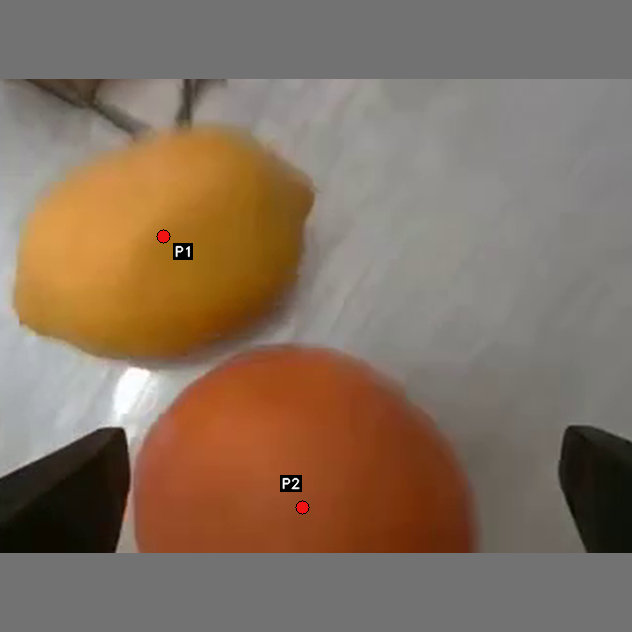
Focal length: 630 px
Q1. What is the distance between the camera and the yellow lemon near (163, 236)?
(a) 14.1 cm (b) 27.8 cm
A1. a

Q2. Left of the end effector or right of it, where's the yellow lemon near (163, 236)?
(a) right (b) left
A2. b

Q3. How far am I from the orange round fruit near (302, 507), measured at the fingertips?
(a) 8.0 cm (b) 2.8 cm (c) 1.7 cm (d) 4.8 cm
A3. c

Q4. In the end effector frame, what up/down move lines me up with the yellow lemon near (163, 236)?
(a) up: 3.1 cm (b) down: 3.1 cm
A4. a

